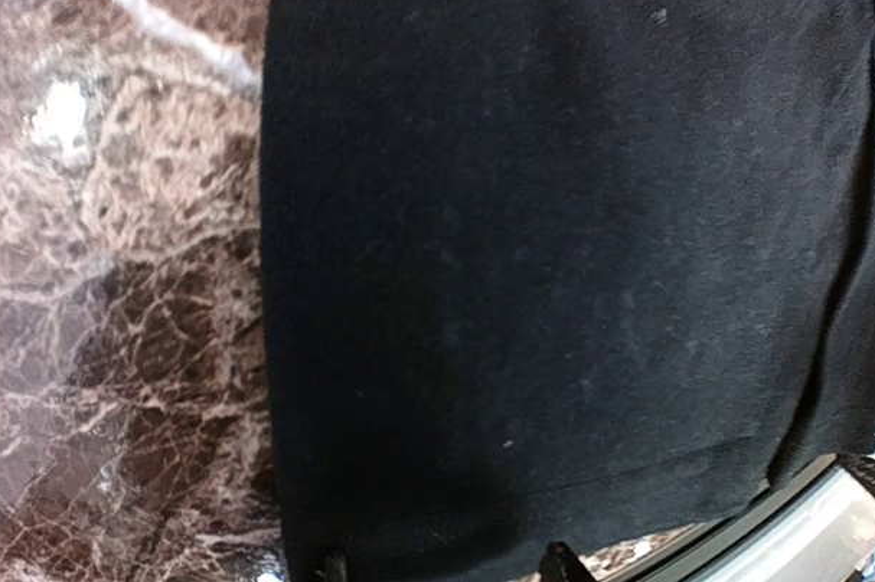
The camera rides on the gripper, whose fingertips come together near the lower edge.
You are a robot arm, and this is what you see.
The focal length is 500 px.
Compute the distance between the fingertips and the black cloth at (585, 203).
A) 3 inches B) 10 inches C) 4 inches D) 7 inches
A)
